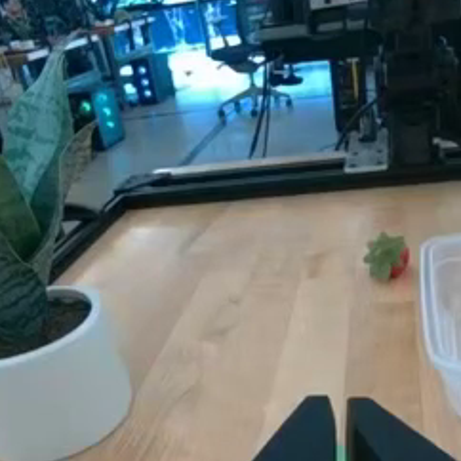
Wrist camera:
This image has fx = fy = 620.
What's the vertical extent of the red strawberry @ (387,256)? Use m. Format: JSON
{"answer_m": 0.027}
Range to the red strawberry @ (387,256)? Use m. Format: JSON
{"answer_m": 0.520}
